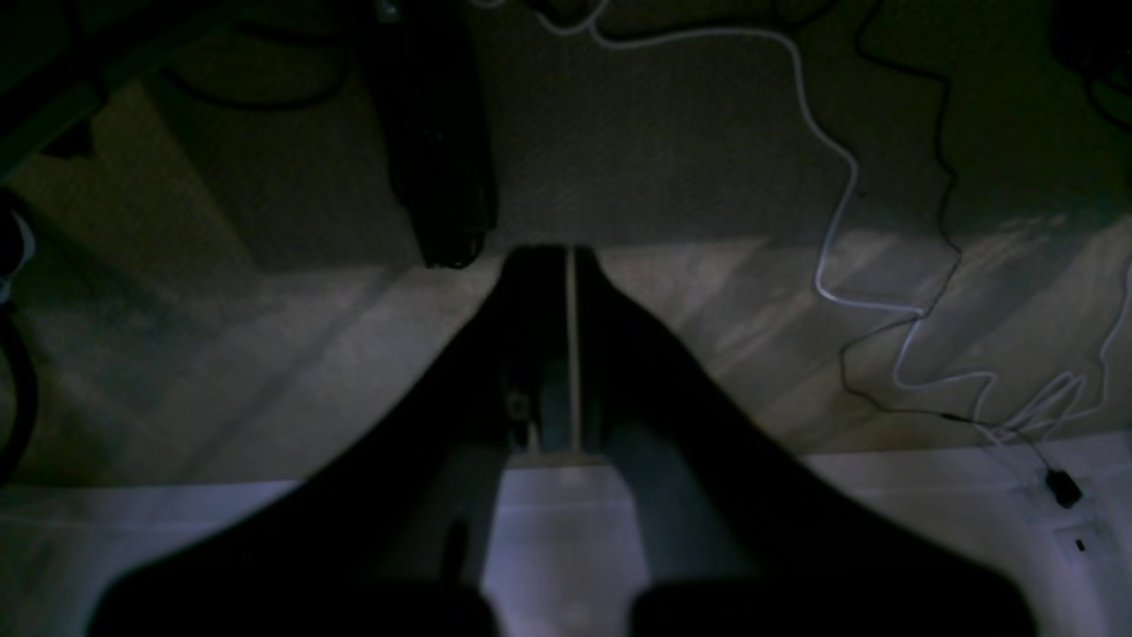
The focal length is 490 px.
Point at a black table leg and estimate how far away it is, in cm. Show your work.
Position in the image: (439, 132)
Endpoints: (386, 142), (485, 117)
Span in the image = sqrt((485 - 386)^2 + (142 - 117)^2) = 102 px
Physical span ≈ 11.3 cm
Depth = focal length * physical span / span in the image = 490 * 11.3 / 102 = 54.3 cm
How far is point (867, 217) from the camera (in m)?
0.68
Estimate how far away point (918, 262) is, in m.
0.74
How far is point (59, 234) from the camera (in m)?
0.65
